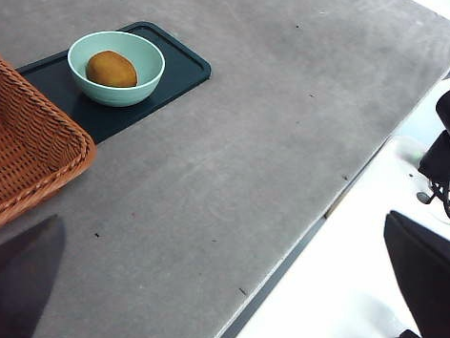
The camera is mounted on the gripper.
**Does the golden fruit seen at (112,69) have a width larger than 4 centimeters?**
Yes.

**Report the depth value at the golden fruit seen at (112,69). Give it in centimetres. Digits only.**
55.3

